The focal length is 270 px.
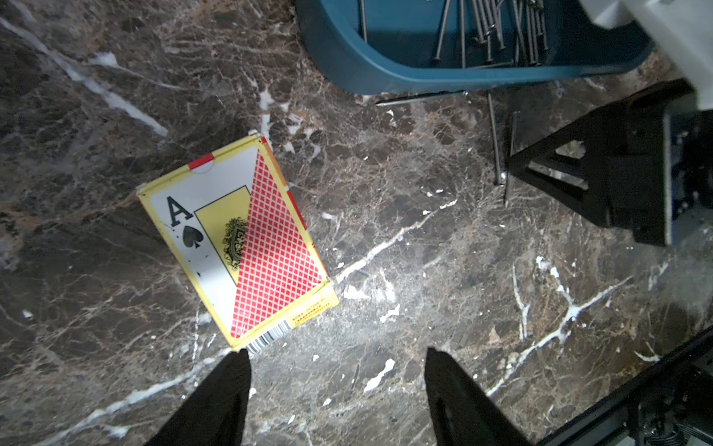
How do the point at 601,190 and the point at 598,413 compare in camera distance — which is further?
the point at 598,413

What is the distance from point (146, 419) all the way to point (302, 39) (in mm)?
230

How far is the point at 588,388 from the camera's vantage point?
316 mm

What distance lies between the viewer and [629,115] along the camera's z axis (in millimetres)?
147

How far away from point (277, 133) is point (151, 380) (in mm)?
153

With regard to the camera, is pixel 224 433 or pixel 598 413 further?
pixel 598 413

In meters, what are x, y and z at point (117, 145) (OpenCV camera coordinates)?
(-0.125, -0.038, 0.131)

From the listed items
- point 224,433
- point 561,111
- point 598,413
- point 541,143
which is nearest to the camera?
point 224,433

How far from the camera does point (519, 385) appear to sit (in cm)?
27.3

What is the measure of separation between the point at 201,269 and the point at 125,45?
11.5 centimetres

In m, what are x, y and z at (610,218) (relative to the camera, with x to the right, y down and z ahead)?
(0.149, -0.003, 0.169)

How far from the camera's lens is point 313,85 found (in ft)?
0.545

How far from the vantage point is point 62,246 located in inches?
5.01

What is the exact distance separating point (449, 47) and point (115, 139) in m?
0.219

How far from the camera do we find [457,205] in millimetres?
221

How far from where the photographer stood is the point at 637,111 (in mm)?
143

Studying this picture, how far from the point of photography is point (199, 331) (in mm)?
157

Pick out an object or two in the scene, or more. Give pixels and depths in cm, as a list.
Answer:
- box wall (377,69): 11.3 cm
